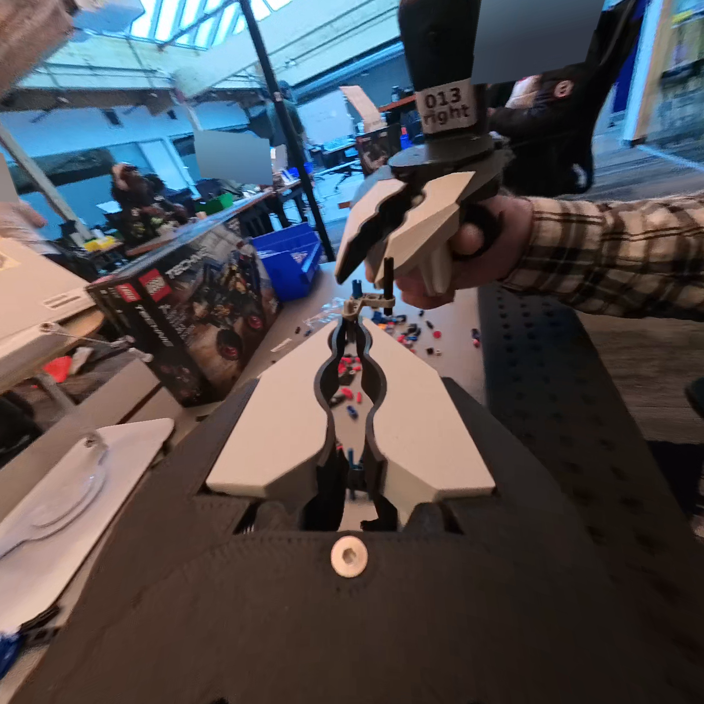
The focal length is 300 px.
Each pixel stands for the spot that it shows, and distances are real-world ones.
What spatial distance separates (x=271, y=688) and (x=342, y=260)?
0.15 metres

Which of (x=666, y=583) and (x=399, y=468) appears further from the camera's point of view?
(x=666, y=583)

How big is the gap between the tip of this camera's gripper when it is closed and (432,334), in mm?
267

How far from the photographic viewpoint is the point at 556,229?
0.24m

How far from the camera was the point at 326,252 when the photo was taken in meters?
1.71

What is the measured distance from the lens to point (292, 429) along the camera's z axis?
77 millimetres

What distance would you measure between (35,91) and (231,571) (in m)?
7.74

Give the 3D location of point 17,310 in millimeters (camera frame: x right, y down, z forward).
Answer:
(-334, -42, 295)

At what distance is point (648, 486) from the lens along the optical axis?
0.600 feet

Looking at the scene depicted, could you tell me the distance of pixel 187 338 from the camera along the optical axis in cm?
36.9

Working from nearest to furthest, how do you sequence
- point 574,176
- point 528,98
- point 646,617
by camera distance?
1. point 646,617
2. point 528,98
3. point 574,176

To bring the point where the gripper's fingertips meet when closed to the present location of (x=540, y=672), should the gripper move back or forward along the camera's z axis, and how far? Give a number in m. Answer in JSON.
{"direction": "back", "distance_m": 0.114}

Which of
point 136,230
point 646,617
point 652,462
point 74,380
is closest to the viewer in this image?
point 646,617

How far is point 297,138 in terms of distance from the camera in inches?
54.78

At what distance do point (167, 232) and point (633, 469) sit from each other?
3259mm

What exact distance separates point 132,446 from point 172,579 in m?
0.44

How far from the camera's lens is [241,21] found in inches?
196.46

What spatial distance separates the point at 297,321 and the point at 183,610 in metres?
0.52

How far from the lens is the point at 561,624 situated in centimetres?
4.2

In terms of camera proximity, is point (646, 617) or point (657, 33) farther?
point (657, 33)

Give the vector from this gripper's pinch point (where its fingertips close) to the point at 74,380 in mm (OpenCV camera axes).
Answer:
(-2356, 254, 2360)

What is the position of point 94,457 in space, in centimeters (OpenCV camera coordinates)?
(-33.8, 13.8, 38.8)

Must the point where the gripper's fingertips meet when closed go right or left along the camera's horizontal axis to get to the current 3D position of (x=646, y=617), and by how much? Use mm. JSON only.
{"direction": "right", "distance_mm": 141}

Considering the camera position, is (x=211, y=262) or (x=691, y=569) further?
(x=211, y=262)

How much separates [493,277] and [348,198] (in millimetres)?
3620

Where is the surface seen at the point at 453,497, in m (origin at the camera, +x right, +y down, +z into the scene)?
(0.022, 0.031, 0.062)

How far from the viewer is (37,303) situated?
1.013 ft
